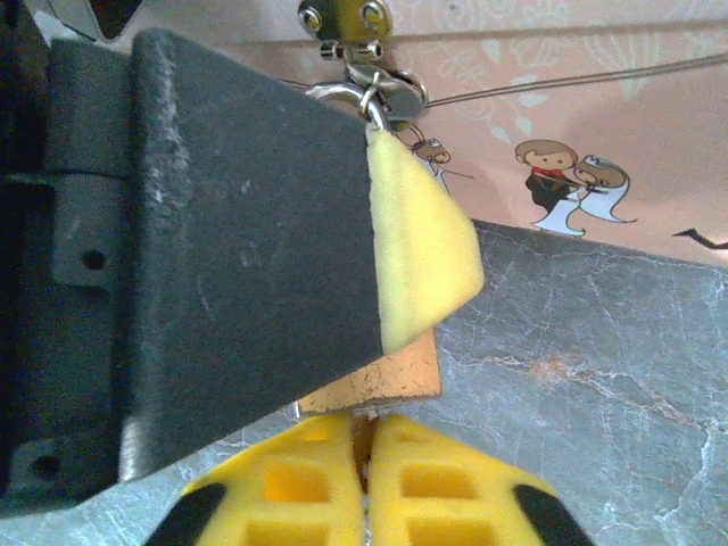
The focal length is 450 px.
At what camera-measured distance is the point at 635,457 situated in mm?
165

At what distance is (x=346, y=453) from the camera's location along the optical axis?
0.240 feet

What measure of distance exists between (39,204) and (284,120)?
0.036 metres

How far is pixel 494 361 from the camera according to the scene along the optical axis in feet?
0.586

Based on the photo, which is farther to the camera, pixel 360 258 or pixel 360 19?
pixel 360 19

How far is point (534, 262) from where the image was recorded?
0.632 feet

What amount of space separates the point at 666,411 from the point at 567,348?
0.042 meters

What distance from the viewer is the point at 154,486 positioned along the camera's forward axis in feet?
0.546

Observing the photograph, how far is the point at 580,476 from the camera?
163 mm

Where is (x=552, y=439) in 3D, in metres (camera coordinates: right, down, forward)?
(0.070, 0.065, 0.168)

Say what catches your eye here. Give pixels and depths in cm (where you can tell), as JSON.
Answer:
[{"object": "brass padlock", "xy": [380, 373], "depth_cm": 8.6}, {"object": "key", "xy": [371, 414]}]

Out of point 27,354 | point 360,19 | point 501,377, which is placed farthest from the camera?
point 501,377

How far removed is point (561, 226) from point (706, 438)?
0.113 m

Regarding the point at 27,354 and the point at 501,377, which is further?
the point at 501,377

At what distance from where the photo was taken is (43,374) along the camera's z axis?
57 millimetres

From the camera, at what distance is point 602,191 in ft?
0.349

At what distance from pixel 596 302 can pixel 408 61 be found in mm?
136

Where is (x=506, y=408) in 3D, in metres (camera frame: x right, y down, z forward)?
(0.054, 0.054, 0.172)
